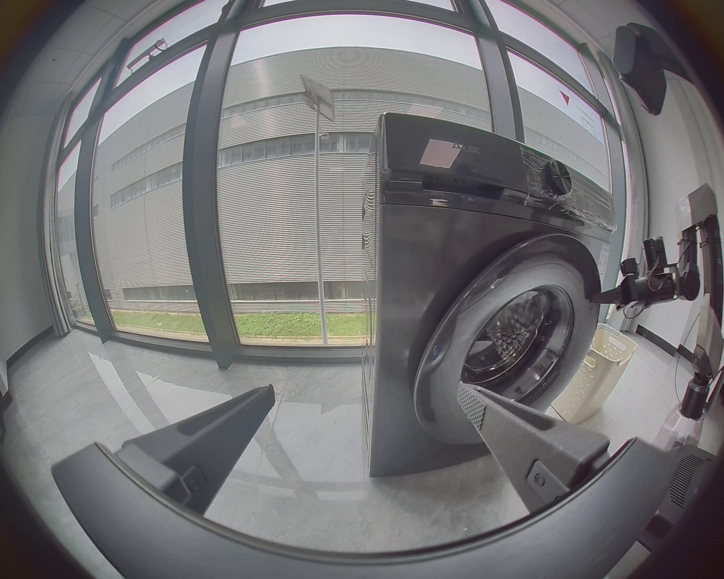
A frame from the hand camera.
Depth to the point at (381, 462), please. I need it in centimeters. approx. 40.0 centimetres
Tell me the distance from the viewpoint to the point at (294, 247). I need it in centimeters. approx. 86.1 centimetres
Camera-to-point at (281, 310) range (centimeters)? approx. 95.3 centimetres
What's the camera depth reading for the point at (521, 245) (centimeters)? approx. 23.7 centimetres
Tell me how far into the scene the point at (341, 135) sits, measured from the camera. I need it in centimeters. approx. 71.3 centimetres
